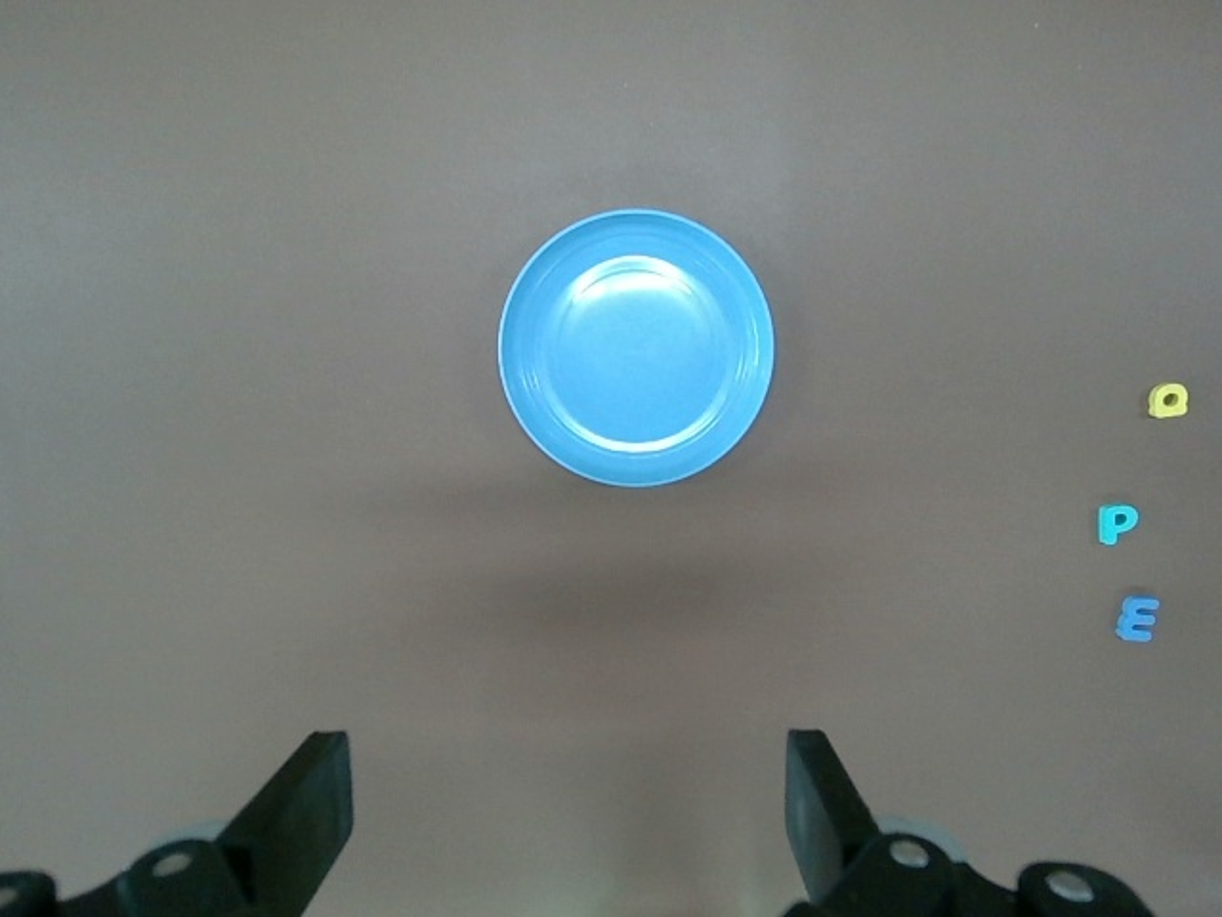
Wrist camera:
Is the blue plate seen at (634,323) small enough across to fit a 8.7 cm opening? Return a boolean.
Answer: False
